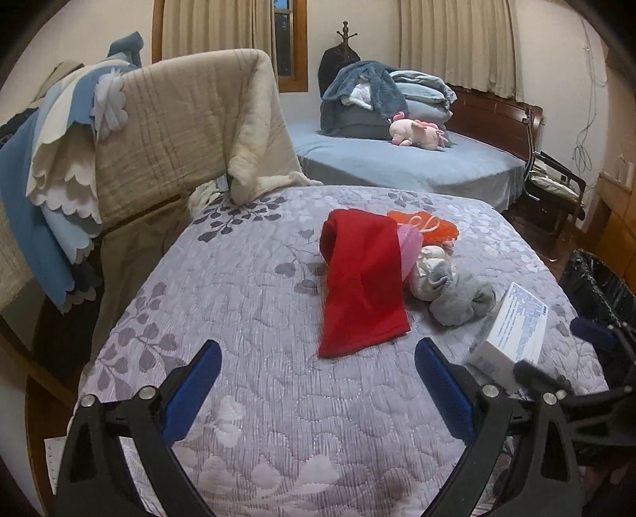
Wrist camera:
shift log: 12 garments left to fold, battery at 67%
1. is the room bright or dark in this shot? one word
Bright
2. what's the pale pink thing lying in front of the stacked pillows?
It looks like a pink plush toy.
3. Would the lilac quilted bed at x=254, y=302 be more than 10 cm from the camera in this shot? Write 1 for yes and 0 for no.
1
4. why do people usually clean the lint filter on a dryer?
It keeps air flowing so clothes dry faster and lowers the fire risk.
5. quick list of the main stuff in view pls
Two beds, red cloth, small bundled cloths, white box, plush toy, chair, curtains, black bin, gripper jaws
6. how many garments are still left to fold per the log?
There are 12 garments left to fold.
